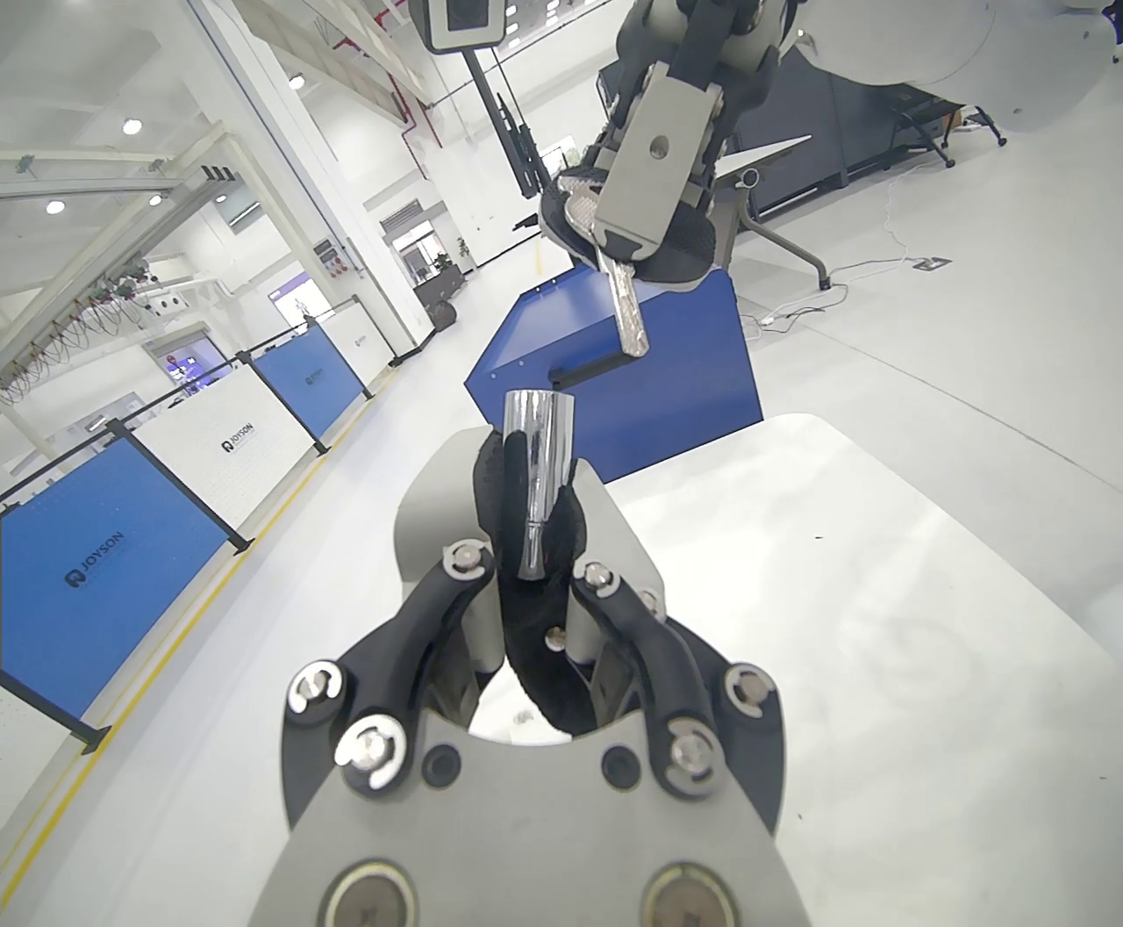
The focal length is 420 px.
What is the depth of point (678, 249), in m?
0.130
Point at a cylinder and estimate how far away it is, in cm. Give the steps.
Location: (536, 413)
Edge pixels: (538, 390), (538, 578)
Size in the image = 578 - 390 = 188 px
Real size ≈ 5.0 cm
Depth = focal length · real size / size in the image = 420 · 5.0 / 188 = 11.2 cm
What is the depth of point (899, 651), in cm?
30.2
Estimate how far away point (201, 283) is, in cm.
532.6
